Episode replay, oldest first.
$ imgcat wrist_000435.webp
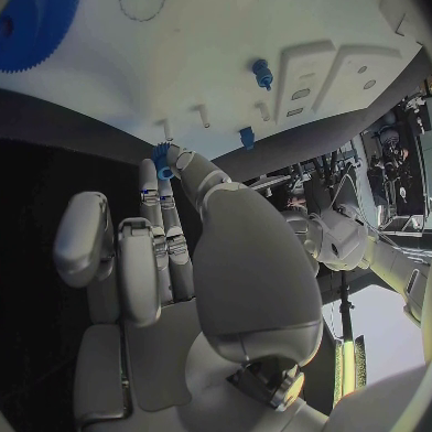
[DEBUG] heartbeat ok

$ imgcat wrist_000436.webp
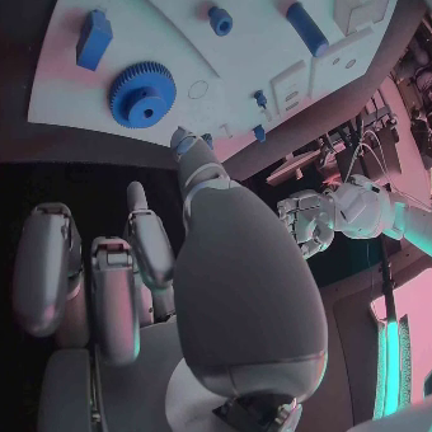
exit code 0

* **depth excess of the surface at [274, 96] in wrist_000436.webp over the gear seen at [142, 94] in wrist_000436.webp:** 122 millimetres
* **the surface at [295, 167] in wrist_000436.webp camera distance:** 1613 millimetres
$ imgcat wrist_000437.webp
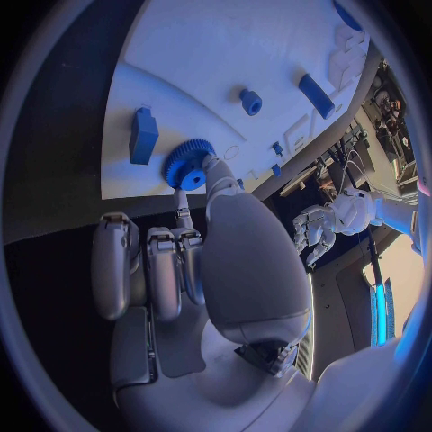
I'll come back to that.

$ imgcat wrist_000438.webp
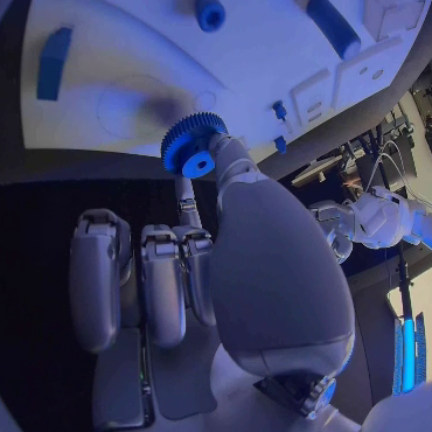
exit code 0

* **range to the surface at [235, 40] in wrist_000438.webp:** 79 millimetres
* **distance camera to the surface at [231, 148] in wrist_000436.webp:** 372 millimetres
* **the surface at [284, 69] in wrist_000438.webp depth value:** 117 millimetres
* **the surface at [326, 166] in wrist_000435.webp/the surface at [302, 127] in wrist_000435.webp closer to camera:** the surface at [302, 127] in wrist_000435.webp
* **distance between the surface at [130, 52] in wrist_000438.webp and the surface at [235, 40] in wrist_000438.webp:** 68 millimetres
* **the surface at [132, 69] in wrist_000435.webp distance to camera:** 73 millimetres
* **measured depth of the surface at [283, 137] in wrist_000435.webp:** 277 millimetres
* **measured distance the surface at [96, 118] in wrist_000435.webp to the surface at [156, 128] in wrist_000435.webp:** 67 millimetres
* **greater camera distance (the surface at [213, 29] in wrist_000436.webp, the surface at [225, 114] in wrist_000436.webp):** the surface at [225, 114] in wrist_000436.webp
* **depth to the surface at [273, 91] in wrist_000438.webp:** 147 millimetres
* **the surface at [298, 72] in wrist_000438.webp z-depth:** 125 millimetres
